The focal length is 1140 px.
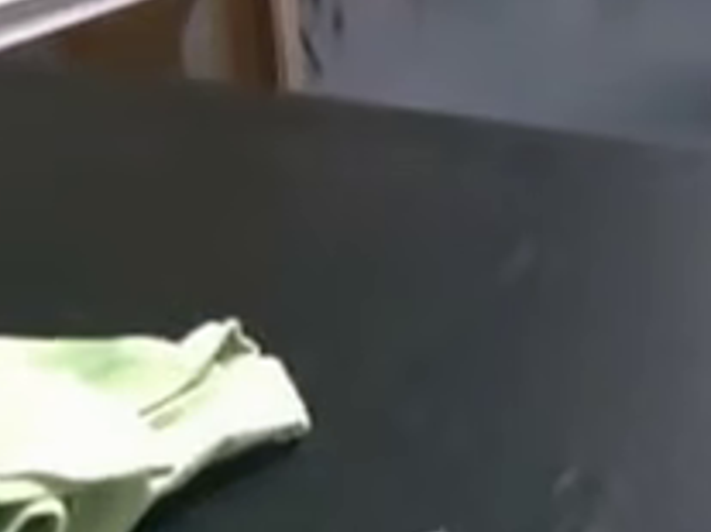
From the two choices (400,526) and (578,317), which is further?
(578,317)

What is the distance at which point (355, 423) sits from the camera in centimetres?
39.8

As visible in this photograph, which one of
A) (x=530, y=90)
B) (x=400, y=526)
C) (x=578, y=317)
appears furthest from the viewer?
(x=530, y=90)

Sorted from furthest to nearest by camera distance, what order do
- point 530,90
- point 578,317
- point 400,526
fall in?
point 530,90
point 578,317
point 400,526

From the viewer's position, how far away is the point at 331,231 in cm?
53.7

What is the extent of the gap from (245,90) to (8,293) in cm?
26.1

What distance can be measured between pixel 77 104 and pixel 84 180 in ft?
0.38

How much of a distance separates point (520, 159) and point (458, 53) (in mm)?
3199

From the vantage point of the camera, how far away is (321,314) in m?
0.47

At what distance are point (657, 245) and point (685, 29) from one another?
149.02 inches

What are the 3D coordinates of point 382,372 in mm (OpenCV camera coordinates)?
(12, 39, 427)

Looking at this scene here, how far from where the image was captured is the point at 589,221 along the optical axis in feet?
1.77

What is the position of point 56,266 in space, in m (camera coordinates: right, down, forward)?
(-0.121, 0.000, 0.515)

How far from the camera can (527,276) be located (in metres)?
0.49

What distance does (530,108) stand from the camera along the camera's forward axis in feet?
10.60

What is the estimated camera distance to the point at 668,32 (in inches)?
157.02

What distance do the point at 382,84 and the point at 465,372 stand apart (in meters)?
3.06

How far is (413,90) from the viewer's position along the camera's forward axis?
11.034 ft

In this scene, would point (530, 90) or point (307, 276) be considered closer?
point (307, 276)

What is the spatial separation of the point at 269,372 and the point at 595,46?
141.39 inches

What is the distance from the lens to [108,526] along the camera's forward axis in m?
0.33

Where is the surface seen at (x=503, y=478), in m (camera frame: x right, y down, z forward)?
(0.048, 0.069, 0.364)
